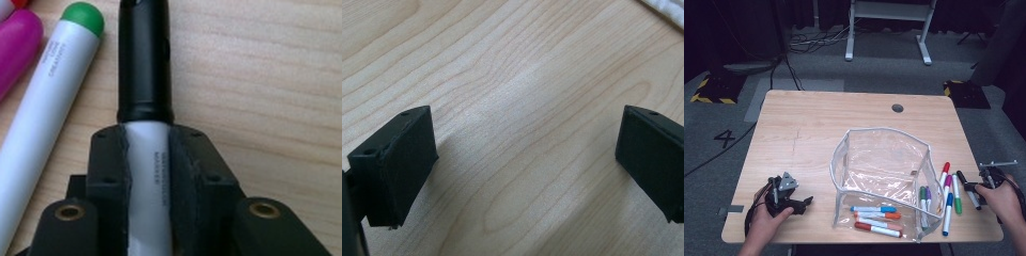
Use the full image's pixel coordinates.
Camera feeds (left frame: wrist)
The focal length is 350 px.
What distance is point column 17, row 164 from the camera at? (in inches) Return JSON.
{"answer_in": 4.0}
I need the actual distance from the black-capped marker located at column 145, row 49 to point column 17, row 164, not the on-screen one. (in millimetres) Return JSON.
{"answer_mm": 52}
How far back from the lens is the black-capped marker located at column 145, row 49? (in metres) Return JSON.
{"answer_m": 0.089}
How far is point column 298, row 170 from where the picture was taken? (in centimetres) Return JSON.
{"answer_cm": 11.6}
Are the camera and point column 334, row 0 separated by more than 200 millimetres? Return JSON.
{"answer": false}
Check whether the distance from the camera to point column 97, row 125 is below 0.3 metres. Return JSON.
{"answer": true}
